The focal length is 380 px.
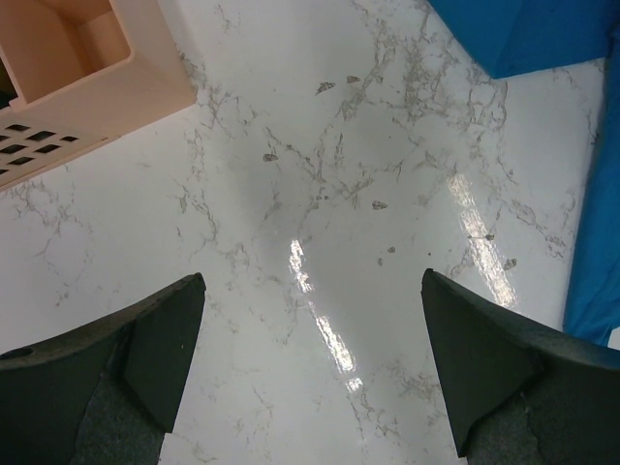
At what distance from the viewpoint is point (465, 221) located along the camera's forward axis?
10.71 inches

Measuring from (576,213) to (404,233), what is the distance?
12.3 cm

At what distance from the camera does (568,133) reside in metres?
0.26

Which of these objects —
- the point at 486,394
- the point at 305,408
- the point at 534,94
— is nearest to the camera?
the point at 486,394

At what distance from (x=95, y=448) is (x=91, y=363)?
0.059 ft

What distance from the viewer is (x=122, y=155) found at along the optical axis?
0.28 m

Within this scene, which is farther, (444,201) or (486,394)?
(444,201)

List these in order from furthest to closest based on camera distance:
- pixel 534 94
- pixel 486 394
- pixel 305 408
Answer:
pixel 305 408
pixel 534 94
pixel 486 394

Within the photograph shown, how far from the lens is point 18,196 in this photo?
0.28 metres

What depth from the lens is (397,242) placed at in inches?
10.86

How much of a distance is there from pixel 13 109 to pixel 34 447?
0.633 feet

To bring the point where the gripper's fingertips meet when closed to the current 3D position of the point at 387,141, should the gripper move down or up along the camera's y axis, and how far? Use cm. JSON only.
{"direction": "up", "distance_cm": 8.4}

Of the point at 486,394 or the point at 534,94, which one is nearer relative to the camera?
the point at 486,394

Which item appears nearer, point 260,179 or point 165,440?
point 165,440

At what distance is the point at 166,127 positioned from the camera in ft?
0.90

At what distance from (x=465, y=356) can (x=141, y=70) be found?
0.20 meters

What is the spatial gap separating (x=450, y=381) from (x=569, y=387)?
0.193 ft

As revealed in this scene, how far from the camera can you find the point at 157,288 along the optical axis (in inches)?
11.30

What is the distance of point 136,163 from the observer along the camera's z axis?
278 millimetres

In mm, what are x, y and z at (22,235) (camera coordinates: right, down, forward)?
(-224, 1, 287)

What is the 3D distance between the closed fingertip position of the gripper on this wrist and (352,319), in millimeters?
144

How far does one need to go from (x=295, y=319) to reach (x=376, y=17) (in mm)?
222

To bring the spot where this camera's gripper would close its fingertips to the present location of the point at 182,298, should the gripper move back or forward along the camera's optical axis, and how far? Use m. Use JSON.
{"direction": "back", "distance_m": 0.025}

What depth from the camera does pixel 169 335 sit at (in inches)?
4.44

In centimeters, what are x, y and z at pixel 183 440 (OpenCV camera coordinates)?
(-10.5, 16.4, 29.9)

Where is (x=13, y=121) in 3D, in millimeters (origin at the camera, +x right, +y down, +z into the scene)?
(-161, -60, 200)

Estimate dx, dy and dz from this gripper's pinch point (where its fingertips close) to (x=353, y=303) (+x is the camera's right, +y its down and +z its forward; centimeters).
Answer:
(2.9, 3.3, 13.3)
